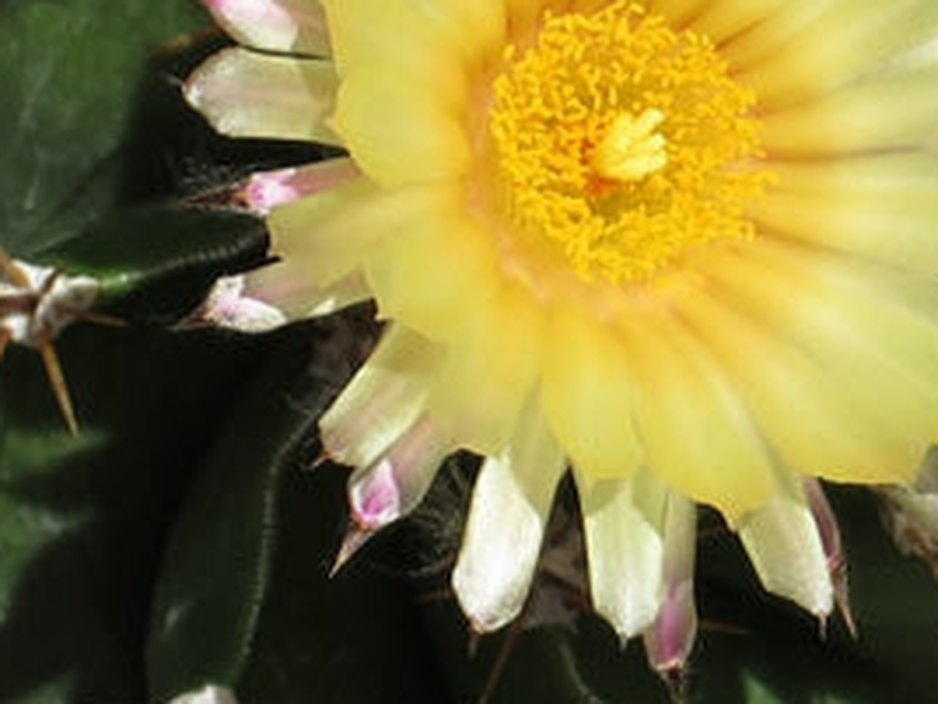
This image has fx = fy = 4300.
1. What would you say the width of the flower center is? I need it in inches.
0.9in
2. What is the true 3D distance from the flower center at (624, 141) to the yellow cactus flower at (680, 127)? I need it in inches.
0.5in
